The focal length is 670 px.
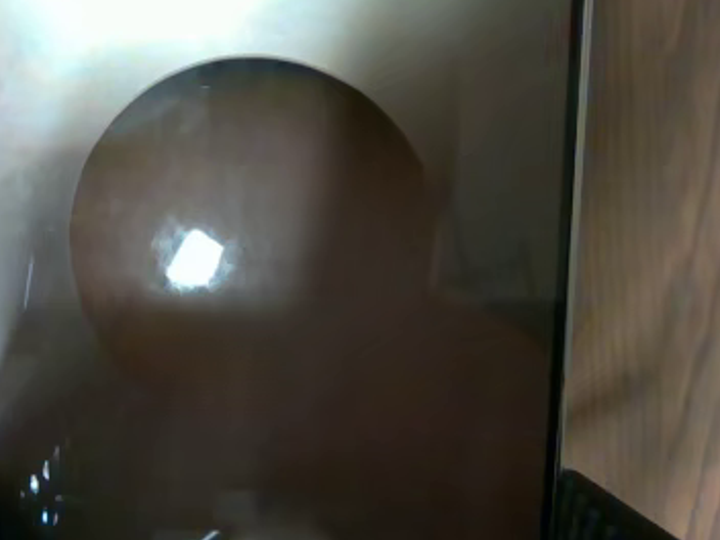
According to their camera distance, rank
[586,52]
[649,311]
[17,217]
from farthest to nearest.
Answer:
[649,311] > [586,52] > [17,217]

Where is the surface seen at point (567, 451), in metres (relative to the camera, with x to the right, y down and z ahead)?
(0.086, 0.076, 0.291)

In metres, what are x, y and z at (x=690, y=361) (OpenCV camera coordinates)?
(0.134, 0.037, 0.288)

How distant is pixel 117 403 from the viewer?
84 mm

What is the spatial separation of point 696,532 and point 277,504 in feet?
1.071

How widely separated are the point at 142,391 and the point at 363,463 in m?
0.031

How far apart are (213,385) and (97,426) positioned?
0.016 m

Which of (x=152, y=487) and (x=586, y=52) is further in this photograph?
(x=586, y=52)

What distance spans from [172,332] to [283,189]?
0.023 meters

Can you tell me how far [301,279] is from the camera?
0.086 m

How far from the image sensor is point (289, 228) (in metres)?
0.085

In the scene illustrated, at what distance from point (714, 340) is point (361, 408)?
0.244 m

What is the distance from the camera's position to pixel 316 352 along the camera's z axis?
0.289 feet

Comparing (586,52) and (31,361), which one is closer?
(31,361)

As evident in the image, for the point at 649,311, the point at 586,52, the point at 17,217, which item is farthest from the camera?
the point at 649,311

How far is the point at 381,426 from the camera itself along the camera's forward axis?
3.59 inches

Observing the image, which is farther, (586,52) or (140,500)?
(586,52)

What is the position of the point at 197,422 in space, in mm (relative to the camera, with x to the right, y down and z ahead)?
(-22, 20, 86)

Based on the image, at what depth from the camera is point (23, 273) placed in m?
0.080

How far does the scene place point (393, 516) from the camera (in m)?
0.093

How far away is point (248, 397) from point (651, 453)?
0.886 feet

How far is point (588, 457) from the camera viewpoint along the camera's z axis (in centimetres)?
29.7

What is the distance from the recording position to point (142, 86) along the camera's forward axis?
0.262 feet
